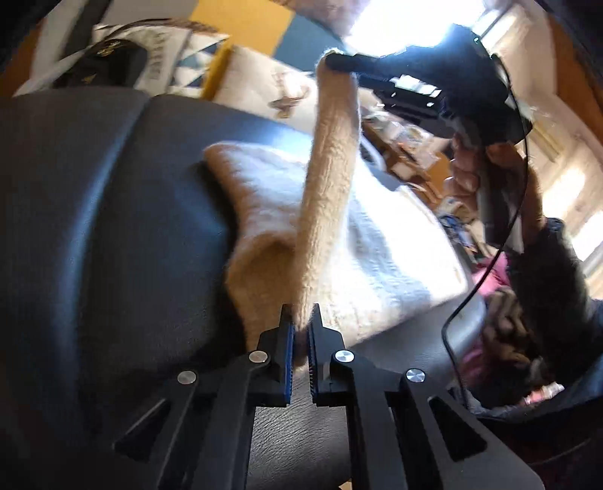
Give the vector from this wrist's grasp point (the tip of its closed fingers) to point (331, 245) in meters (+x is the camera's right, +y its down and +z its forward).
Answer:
(0.019, -0.039, -0.003)

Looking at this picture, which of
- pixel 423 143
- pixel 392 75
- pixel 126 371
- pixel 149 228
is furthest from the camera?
pixel 423 143

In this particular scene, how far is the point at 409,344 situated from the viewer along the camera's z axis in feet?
0.733

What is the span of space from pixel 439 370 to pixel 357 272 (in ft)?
0.604

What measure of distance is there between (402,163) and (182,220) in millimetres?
1281

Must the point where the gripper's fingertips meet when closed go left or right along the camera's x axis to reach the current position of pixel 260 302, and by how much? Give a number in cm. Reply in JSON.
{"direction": "left", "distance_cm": 2.3}

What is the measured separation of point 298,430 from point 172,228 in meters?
0.168

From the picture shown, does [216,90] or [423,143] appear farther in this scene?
[423,143]

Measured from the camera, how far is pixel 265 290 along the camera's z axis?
142 millimetres

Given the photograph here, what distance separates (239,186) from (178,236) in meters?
0.068

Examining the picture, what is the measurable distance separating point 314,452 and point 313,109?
100.5 centimetres

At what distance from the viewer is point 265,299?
13.9 cm

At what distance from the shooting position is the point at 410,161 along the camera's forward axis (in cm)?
118.8

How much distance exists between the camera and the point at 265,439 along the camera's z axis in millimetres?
100

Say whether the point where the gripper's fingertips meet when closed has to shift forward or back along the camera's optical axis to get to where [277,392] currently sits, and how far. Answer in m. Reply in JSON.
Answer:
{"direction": "back", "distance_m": 0.064}

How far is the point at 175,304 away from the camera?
0.428 ft

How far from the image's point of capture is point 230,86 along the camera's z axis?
0.635 m

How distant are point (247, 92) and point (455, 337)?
90.3cm

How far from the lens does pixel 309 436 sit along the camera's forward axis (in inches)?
4.43

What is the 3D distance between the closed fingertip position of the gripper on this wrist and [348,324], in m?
0.050

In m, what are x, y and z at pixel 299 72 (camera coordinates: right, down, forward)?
(0.008, -0.733, 0.732)

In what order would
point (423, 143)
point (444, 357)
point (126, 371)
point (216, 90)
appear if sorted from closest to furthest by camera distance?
1. point (126, 371)
2. point (444, 357)
3. point (216, 90)
4. point (423, 143)

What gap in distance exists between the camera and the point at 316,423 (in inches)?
4.75

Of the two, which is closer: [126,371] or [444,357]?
[126,371]

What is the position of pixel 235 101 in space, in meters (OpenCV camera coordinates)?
(-0.218, -0.530, 0.669)

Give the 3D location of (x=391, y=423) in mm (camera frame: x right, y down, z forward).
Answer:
(25, 45, 46)
